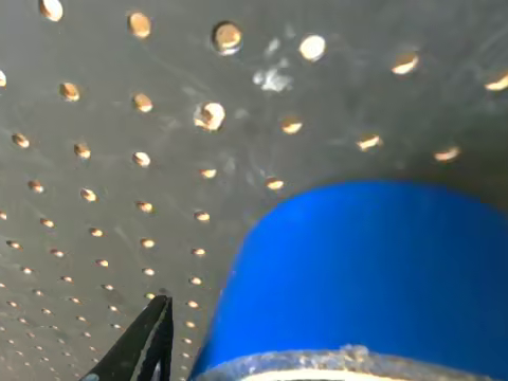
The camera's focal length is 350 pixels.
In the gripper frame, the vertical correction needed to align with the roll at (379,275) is 1.2 inches up.
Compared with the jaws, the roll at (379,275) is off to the right.
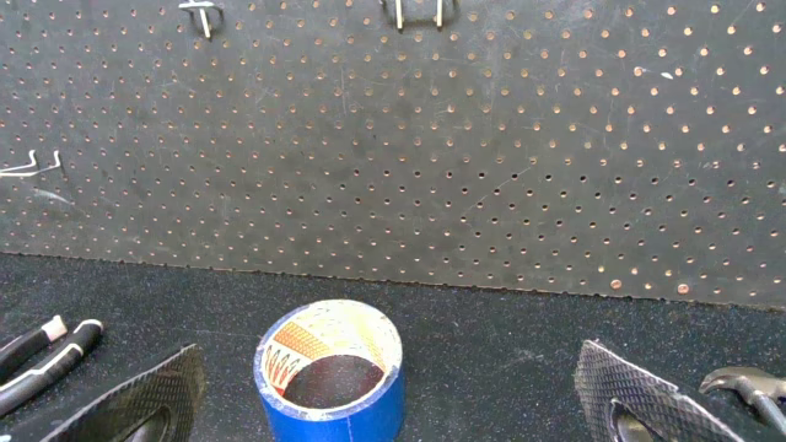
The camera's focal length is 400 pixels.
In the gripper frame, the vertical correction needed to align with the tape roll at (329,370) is 6.0 inches down.
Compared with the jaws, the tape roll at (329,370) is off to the left.
